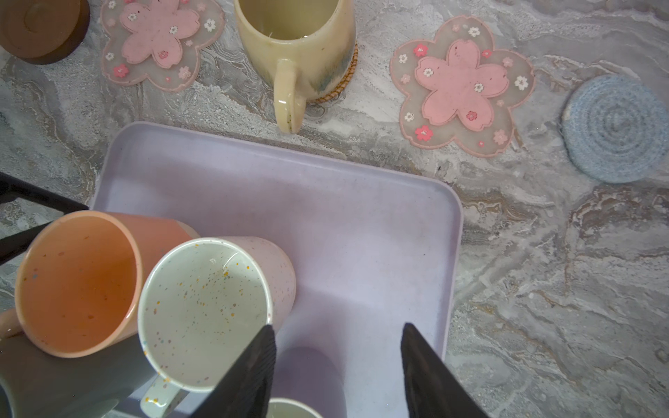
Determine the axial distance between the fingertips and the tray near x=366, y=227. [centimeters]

about 14.7 cm

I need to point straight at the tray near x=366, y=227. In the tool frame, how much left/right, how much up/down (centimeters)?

right 3.1 cm, down 4.1 cm

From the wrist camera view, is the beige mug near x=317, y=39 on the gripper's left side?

yes

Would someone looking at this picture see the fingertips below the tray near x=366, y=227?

yes

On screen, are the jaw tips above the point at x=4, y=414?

yes

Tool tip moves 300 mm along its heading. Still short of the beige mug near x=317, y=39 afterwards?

no

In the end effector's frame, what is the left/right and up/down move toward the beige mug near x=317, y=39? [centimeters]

left 1.5 cm, up 11.3 cm

